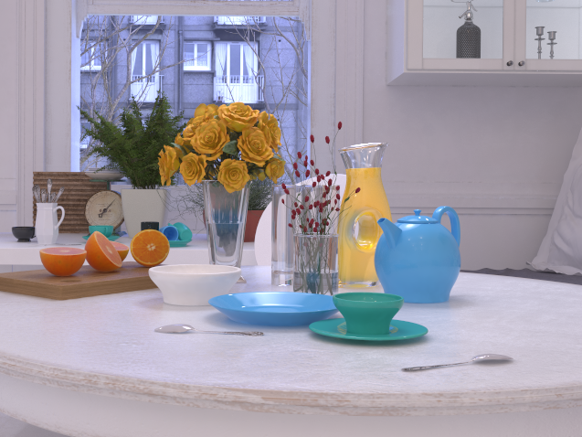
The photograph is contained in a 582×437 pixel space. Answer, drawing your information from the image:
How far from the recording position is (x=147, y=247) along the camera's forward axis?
61.5 inches

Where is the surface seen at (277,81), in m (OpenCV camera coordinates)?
(-0.12, -1.14, 6.73)

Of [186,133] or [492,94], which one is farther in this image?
[492,94]

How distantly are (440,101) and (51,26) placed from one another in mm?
1681

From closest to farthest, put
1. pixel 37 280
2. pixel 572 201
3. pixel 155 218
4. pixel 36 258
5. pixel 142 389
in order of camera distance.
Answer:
pixel 142 389 → pixel 37 280 → pixel 36 258 → pixel 155 218 → pixel 572 201

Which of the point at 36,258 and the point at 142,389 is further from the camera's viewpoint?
the point at 36,258

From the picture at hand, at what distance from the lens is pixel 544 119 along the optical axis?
3.47 meters

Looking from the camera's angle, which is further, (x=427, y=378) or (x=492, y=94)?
(x=492, y=94)

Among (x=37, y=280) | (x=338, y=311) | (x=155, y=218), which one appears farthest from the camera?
(x=155, y=218)

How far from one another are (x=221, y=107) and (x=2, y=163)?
7.19 feet

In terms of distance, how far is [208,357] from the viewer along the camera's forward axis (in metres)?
0.87

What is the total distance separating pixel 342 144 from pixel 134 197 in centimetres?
101

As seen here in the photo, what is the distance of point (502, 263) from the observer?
11.4 ft

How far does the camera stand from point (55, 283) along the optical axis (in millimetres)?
1290

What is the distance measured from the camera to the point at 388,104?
11.3ft

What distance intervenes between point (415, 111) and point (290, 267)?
209 cm

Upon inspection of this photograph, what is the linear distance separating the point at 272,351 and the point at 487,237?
2.70 metres

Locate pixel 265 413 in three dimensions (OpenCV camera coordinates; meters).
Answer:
(-0.02, 0.18, 0.77)

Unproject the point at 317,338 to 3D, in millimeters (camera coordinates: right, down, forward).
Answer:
(32, 146, 993)

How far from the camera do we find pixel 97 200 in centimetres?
294

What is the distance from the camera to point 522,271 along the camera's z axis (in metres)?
3.19

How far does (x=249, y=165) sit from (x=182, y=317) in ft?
1.81

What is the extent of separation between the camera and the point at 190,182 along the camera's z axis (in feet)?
4.75
